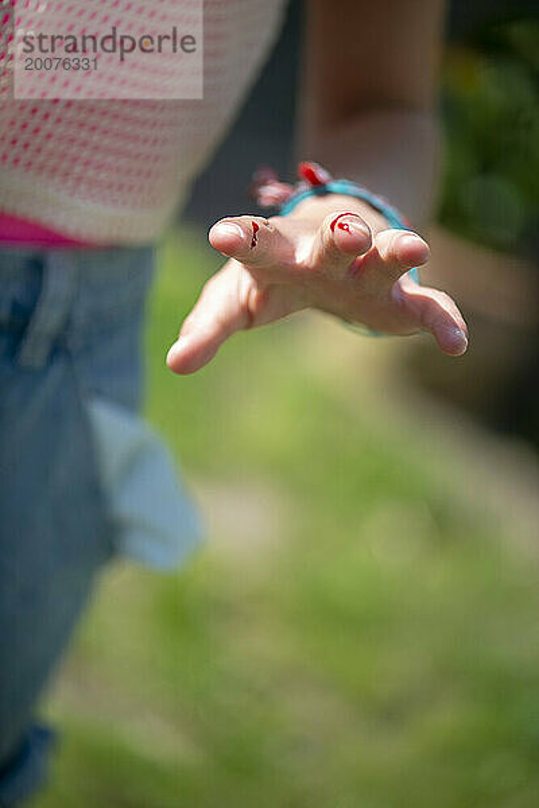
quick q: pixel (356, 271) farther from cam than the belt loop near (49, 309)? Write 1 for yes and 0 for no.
0
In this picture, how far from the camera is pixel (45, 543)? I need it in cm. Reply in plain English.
Measured from the camera, pixel (45, 543) is 79.0 cm away.
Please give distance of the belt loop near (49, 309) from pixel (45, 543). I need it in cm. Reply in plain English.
Taking depth into account, the belt loop near (49, 309) and pixel (45, 543) are 11.8 cm apart.
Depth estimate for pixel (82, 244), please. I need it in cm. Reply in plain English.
Pixel (82, 244) lies at roughly 75.7 cm from the camera.
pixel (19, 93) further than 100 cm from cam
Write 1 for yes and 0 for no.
0
